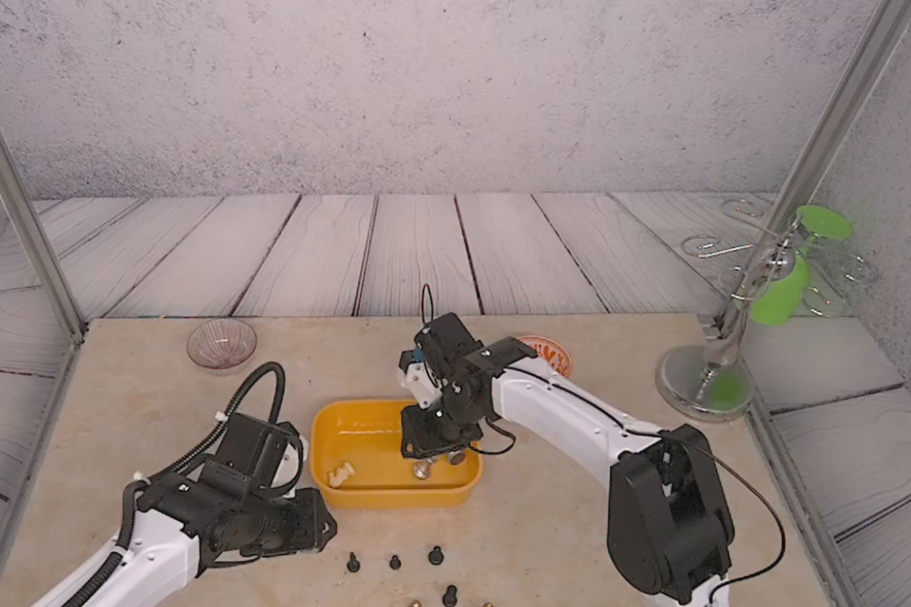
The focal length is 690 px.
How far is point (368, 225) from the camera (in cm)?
112.1
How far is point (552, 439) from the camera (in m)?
0.675
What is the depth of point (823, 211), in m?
0.999
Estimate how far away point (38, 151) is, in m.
1.016
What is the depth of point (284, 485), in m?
0.710
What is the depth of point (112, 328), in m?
1.251
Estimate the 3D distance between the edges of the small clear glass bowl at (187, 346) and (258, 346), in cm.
11.8
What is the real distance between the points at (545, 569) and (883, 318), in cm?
55.5
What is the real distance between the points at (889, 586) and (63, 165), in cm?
128.7
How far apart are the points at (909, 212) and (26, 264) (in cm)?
126.1
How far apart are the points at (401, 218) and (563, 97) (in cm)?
29.8
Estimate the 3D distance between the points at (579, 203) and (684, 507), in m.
0.629
